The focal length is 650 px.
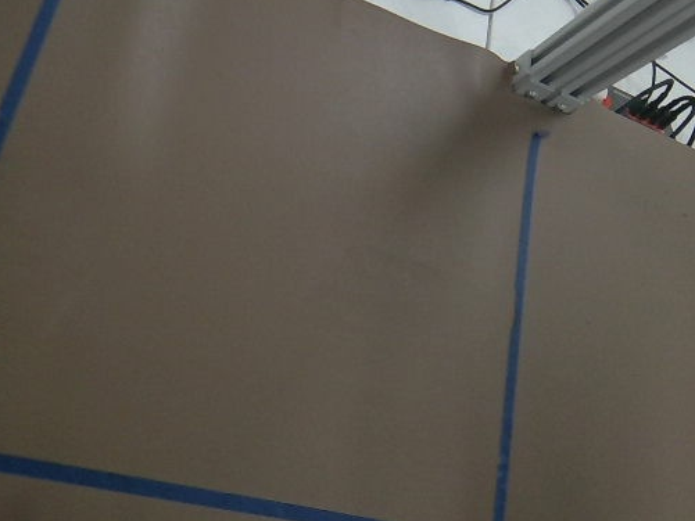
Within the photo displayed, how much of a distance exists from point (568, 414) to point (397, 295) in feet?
0.568

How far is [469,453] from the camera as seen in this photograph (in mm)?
478

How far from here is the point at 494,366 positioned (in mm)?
506

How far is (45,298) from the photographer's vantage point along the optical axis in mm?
384

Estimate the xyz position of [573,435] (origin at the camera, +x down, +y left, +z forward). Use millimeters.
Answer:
(139, -179, 520)

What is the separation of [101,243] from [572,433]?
0.384 metres

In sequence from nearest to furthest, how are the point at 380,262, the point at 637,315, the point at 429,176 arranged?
the point at 380,262, the point at 429,176, the point at 637,315

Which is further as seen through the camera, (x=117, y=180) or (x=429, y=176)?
(x=429, y=176)

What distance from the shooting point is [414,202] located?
513 millimetres

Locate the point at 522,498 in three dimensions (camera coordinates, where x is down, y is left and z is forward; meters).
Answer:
(0.178, -0.130, 0.487)

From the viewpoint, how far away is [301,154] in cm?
48.3

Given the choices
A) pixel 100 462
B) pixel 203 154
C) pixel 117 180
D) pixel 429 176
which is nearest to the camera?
pixel 100 462

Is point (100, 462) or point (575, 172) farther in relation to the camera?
point (575, 172)

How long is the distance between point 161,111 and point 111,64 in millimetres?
46

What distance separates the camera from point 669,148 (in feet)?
2.152

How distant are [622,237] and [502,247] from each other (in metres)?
0.136

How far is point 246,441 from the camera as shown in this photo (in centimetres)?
41.3

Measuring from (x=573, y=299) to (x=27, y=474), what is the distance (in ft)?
1.414

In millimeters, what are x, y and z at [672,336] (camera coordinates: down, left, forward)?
(68, -292, 593)

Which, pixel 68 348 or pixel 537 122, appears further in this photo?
pixel 537 122

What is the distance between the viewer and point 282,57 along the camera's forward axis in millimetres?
498

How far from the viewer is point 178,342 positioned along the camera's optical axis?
411 millimetres

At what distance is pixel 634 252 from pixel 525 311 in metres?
0.144
